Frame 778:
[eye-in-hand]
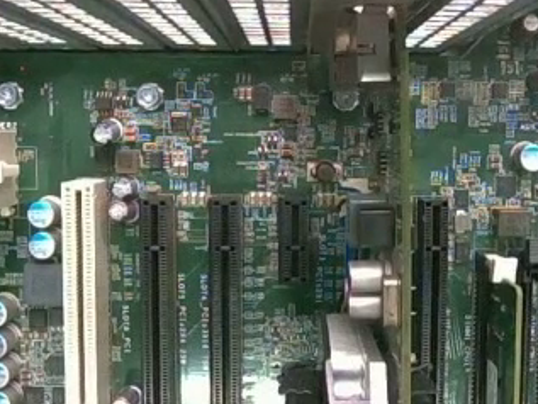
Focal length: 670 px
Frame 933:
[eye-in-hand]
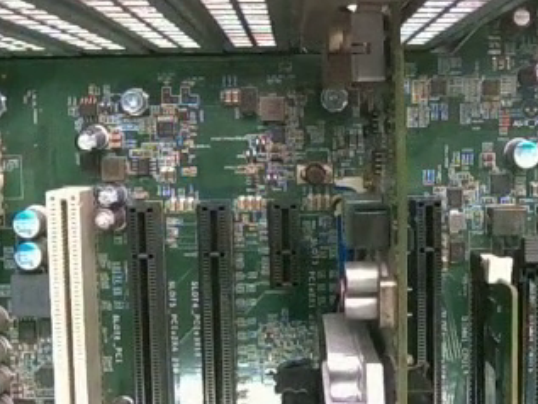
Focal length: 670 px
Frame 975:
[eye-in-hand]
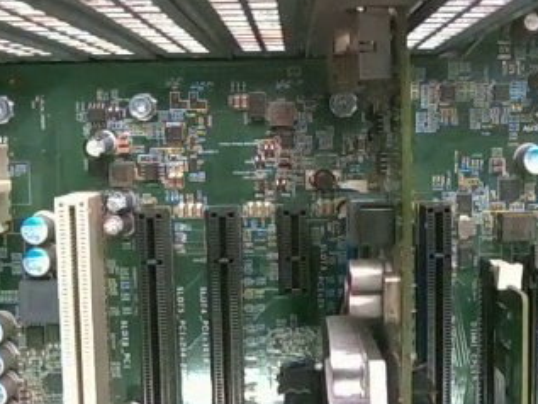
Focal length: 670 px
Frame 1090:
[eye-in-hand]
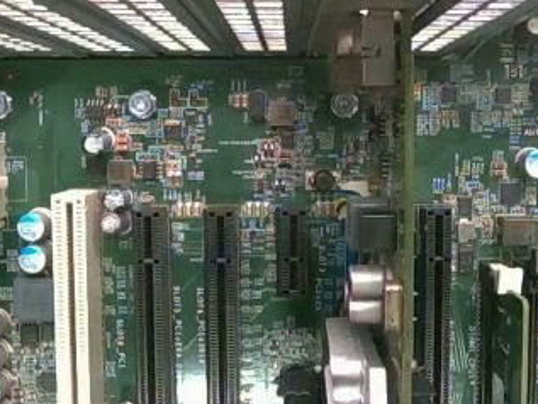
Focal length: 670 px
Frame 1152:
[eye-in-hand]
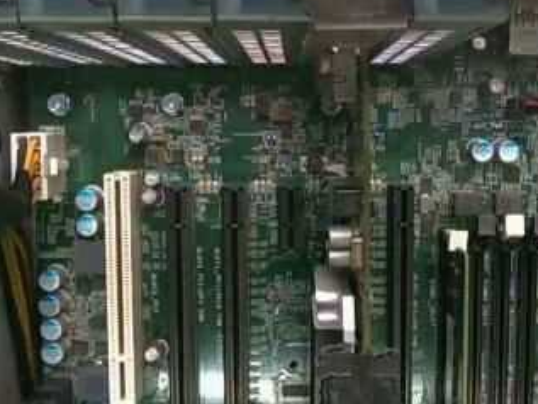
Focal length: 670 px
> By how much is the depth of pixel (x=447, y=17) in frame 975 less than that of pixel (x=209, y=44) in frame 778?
54 mm
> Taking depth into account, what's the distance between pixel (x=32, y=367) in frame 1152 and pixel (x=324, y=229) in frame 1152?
about 121 mm
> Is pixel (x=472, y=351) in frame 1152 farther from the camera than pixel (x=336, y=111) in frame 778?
yes
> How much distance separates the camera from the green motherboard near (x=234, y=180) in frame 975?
about 199 mm
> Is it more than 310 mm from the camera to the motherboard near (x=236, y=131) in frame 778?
no
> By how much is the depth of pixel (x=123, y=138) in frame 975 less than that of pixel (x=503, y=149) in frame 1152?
38 mm
